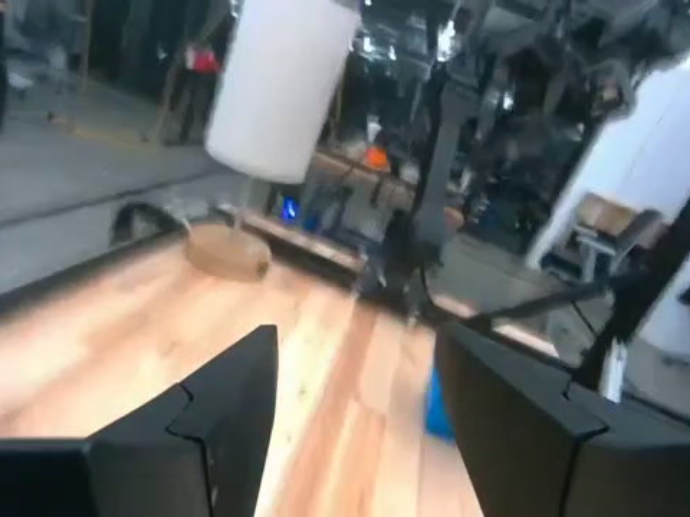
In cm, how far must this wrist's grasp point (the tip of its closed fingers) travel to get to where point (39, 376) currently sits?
42.7

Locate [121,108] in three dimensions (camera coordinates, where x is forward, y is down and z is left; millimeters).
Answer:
(4928, -1632, 2429)

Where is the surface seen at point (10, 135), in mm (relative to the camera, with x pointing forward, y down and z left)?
(3491, -964, 2618)

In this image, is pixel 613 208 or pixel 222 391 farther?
pixel 613 208

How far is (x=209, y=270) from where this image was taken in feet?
2.37

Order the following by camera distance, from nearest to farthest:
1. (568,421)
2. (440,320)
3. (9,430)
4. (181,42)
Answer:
(568,421)
(9,430)
(440,320)
(181,42)

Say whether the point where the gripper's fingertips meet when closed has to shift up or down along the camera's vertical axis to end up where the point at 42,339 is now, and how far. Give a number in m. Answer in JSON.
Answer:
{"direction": "down", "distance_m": 0.063}

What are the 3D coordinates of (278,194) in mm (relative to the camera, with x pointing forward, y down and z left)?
(2918, -401, 423)

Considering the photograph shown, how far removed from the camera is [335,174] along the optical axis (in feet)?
7.13

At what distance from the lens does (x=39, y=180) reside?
295.6 cm

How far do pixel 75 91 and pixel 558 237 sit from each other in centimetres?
501.5

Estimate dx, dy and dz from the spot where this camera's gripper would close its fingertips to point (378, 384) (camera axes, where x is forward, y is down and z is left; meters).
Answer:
(0.504, 0.145, -0.039)

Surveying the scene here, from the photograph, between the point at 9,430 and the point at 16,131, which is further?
the point at 16,131

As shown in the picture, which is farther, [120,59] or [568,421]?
[120,59]

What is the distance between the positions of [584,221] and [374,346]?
4001 millimetres

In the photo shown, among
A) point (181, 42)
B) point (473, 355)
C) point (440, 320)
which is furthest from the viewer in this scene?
point (181, 42)

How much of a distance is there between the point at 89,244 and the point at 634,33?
2.59 meters

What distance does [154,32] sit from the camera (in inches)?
187.50

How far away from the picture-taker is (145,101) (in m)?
4.97

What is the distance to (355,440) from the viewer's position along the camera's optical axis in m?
0.50

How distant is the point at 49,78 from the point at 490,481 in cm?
574.1

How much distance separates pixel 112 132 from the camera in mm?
4535

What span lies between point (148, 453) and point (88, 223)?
303.3 centimetres

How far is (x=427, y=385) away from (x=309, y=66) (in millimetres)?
460

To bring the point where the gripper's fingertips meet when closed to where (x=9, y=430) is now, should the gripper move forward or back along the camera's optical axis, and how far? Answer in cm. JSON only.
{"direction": "forward", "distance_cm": 24.6}

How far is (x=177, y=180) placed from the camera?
3929 millimetres

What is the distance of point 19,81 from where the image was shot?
414.0cm
